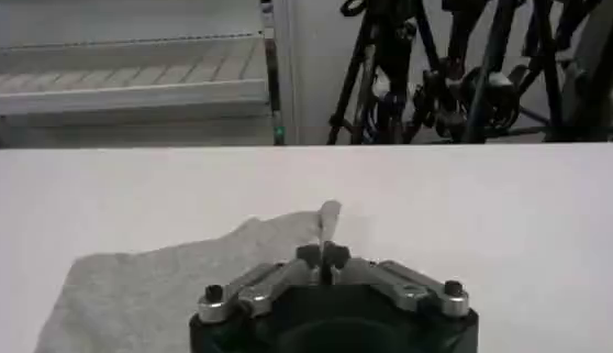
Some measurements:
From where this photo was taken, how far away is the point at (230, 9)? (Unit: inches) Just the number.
37.8

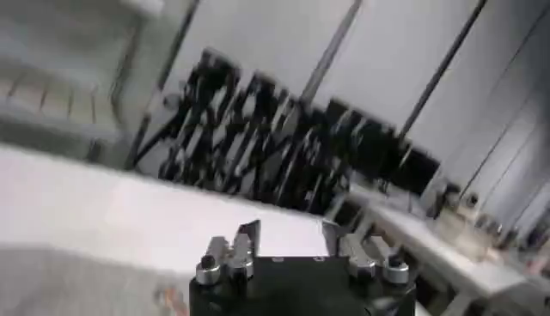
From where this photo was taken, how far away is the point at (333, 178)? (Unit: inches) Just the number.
59.7

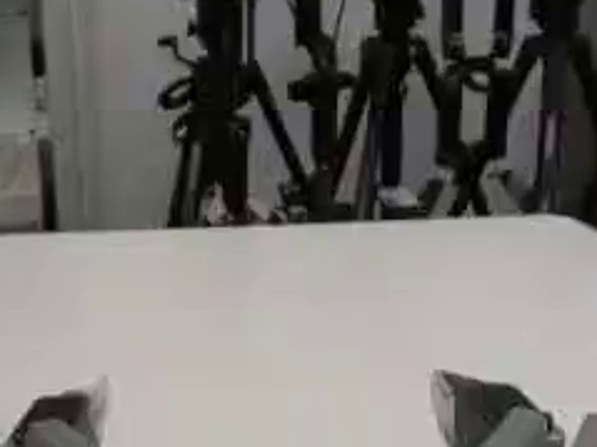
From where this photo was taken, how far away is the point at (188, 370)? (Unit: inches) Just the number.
18.2

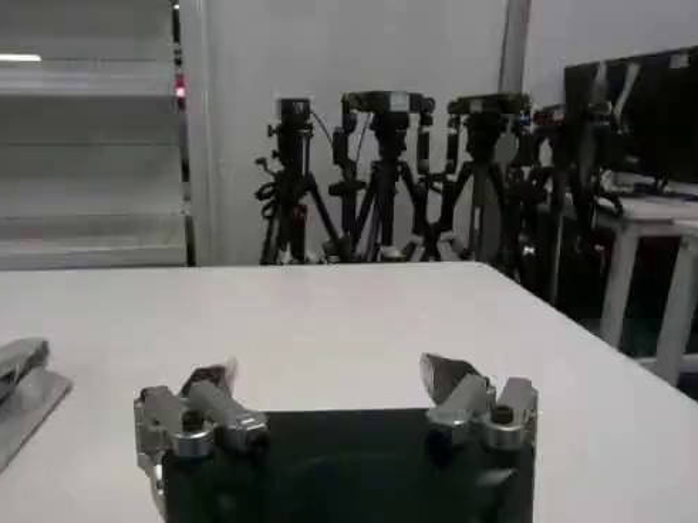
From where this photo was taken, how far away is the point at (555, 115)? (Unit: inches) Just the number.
53.9

